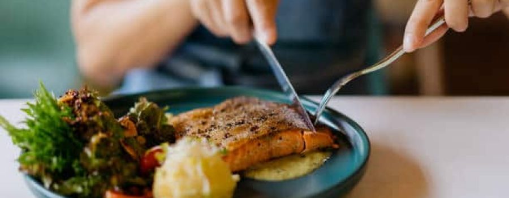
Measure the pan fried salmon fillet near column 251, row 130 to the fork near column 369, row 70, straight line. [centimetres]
10.4 cm
